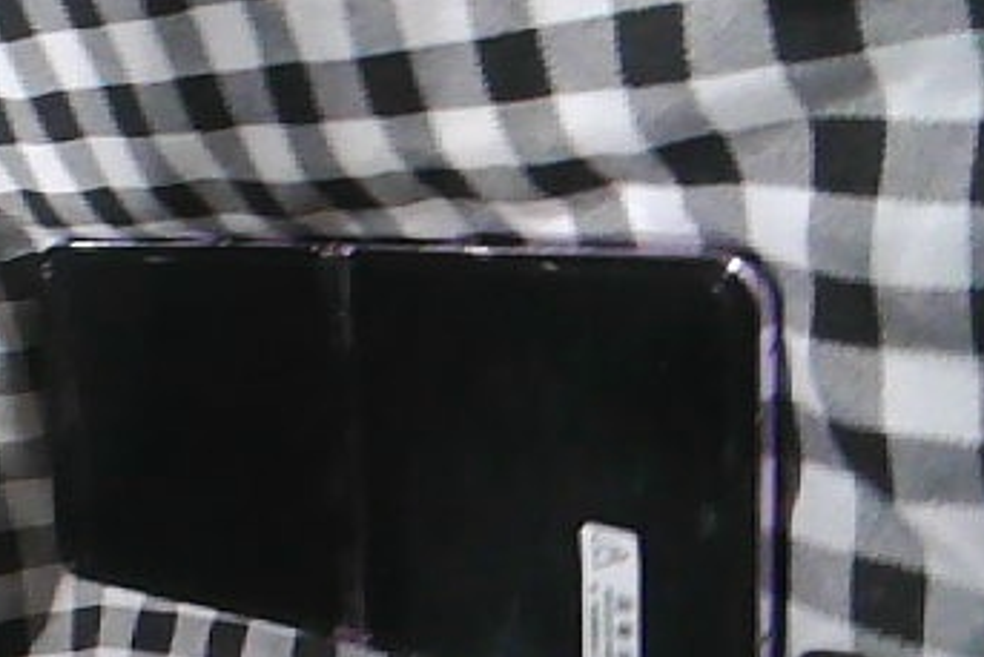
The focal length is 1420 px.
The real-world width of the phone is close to 7 cm.
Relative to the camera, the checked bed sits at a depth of 22 cm.
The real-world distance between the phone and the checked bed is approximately 8 cm.
